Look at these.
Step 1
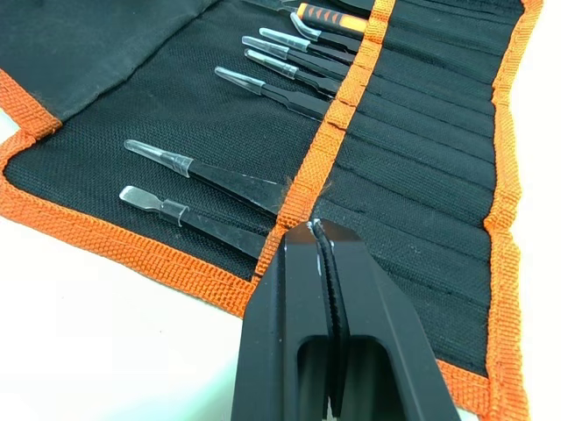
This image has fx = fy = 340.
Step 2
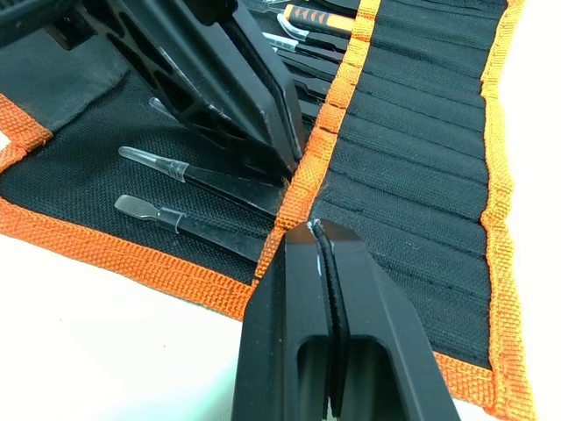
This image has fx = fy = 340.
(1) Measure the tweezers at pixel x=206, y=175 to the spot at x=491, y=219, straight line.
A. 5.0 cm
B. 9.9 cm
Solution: B
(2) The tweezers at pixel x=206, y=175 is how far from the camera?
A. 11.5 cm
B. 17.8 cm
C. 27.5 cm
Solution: A
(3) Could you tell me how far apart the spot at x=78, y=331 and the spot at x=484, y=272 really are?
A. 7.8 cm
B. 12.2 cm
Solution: B
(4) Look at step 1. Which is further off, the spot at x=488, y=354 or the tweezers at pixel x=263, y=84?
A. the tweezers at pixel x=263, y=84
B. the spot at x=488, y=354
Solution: A
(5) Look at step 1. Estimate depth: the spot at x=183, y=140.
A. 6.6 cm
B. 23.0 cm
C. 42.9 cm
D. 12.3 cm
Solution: D
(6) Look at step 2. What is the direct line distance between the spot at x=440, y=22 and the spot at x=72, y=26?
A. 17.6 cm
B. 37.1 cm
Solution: A
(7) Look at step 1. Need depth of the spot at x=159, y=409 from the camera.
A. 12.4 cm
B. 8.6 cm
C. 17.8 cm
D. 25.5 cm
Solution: B
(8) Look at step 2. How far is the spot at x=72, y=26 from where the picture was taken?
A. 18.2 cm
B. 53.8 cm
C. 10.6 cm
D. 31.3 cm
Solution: C
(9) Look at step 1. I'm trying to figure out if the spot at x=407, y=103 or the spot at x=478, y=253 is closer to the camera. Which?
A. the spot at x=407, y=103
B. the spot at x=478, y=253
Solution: B
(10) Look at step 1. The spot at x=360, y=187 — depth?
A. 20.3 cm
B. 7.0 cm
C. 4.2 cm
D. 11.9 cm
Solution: D
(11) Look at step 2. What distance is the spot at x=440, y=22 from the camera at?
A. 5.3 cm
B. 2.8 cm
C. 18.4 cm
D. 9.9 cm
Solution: C
